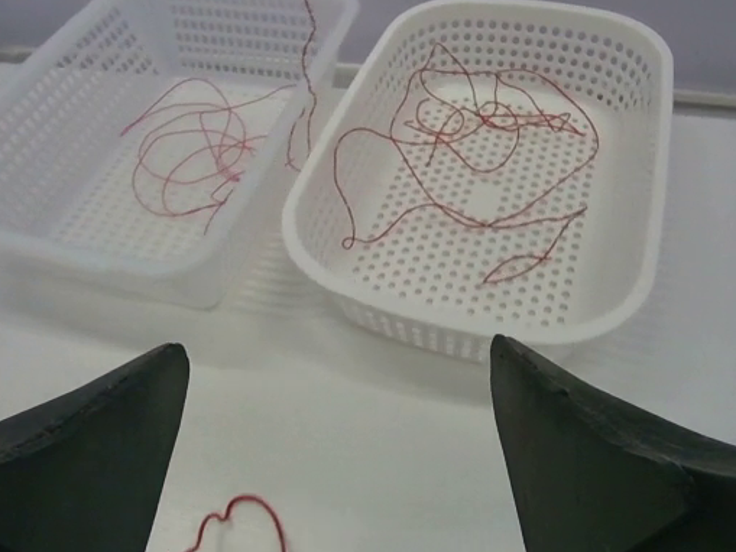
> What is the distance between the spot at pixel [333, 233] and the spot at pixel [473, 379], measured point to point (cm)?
~15.5 cm.
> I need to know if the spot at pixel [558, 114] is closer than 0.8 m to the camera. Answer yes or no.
Yes.
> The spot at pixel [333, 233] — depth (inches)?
~17.8 in.
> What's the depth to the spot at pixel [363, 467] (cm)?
~36.8 cm.
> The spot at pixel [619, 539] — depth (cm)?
~7.6 cm.
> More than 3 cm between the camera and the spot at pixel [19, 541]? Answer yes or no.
Yes.
